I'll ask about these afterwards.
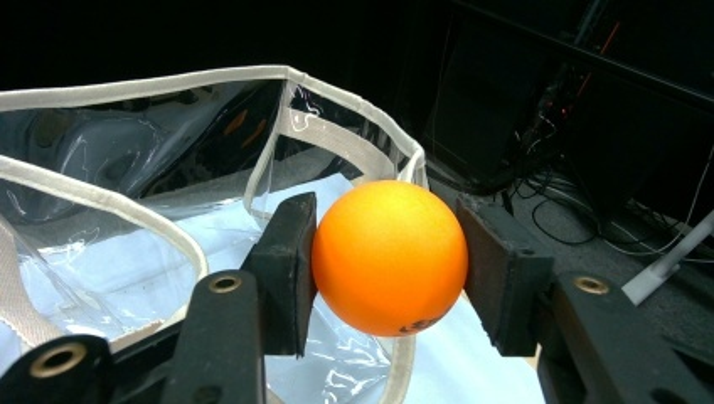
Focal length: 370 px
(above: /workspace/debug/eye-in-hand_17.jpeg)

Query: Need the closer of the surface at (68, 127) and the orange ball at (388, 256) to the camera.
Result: The orange ball at (388, 256).
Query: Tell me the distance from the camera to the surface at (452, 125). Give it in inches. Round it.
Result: 62 in.
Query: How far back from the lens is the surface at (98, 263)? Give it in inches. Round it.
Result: 14 in.
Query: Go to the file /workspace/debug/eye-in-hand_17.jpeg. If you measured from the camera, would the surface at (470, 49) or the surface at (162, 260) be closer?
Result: The surface at (162, 260).
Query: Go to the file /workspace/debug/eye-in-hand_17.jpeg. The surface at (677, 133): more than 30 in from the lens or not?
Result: Yes.
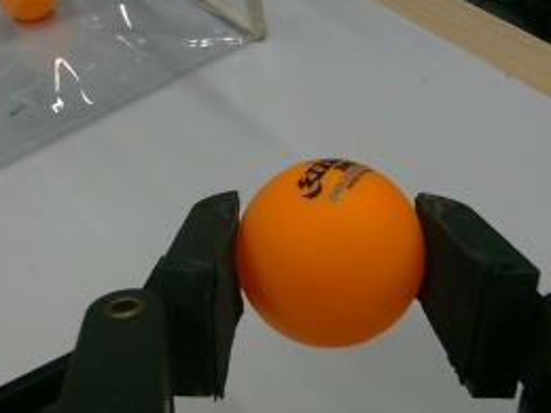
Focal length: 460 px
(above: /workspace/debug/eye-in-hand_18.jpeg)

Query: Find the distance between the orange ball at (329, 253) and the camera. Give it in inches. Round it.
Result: 3 in.
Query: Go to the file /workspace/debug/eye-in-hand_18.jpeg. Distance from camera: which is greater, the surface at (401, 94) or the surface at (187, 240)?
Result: The surface at (401, 94).
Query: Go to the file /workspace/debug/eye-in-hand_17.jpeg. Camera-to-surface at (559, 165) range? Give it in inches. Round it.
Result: 73 in.
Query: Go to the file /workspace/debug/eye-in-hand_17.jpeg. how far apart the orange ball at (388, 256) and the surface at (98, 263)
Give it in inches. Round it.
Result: 15 in.
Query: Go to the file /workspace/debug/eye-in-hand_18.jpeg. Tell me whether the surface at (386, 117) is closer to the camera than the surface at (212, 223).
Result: No.
